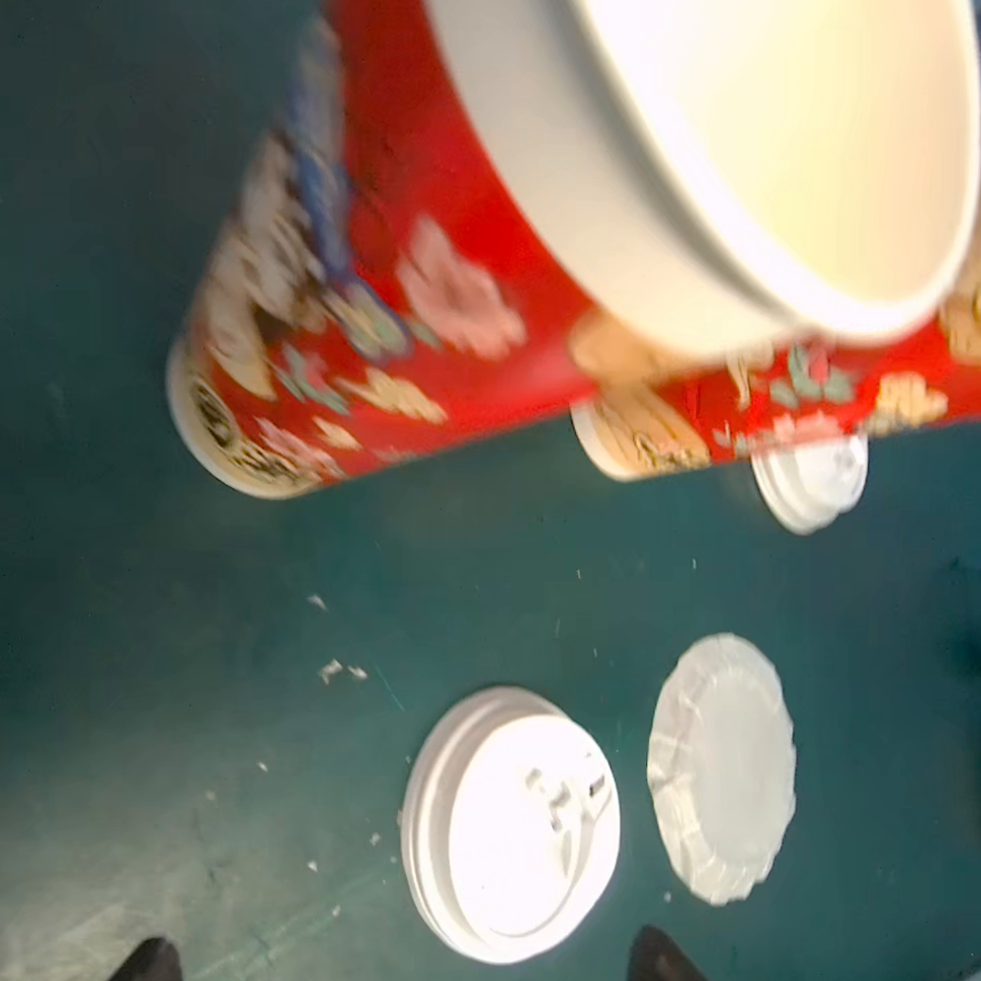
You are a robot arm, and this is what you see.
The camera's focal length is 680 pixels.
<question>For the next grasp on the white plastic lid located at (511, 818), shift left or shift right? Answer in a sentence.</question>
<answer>For alignment with the white plastic lid located at (511, 818), the direction of travel is right.</answer>
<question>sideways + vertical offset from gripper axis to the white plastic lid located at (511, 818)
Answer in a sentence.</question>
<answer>Aligning the claw with the white plastic lid located at (511, 818) in the tool frame takes 38 millimetres right and 94 millimetres down.</answer>
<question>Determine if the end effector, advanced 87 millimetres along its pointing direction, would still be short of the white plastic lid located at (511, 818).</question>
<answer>Yes</answer>
